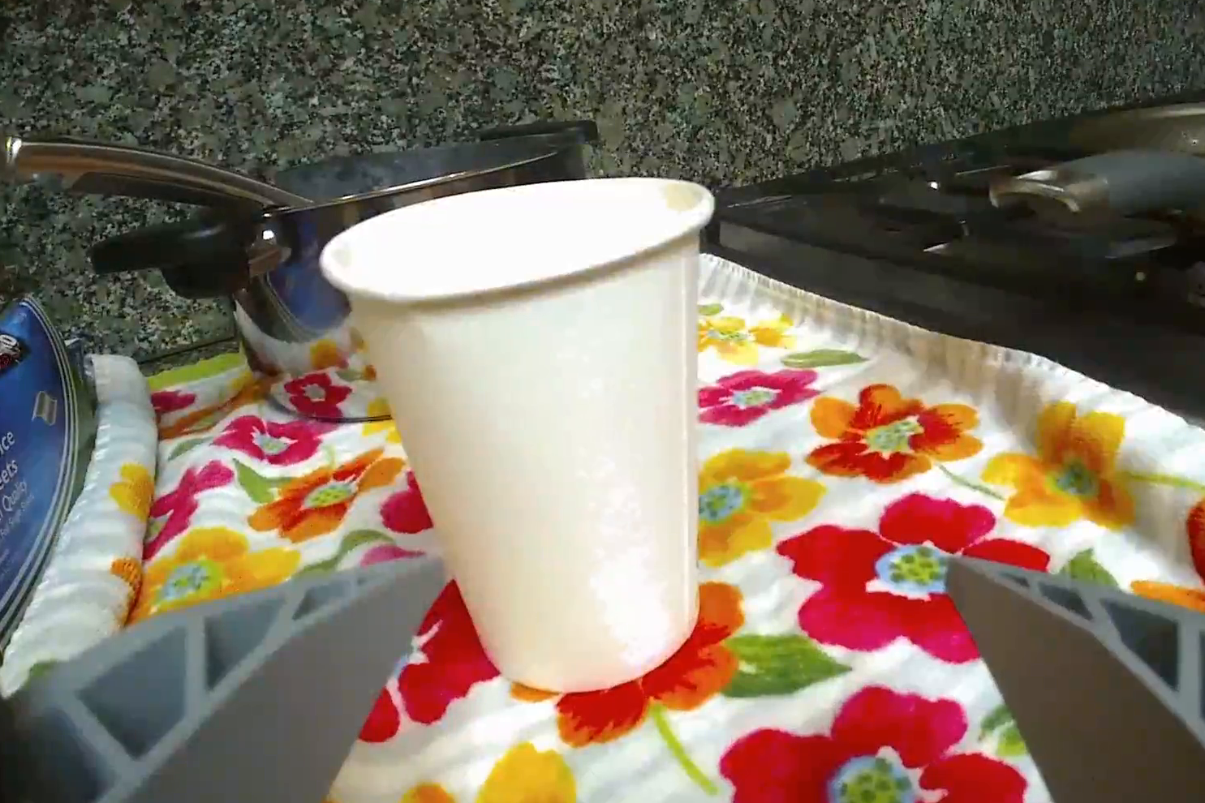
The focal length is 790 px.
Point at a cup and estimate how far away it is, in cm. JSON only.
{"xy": [523, 315], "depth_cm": 13.6}
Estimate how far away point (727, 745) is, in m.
0.163
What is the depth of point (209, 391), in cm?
43.1
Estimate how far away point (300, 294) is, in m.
0.336
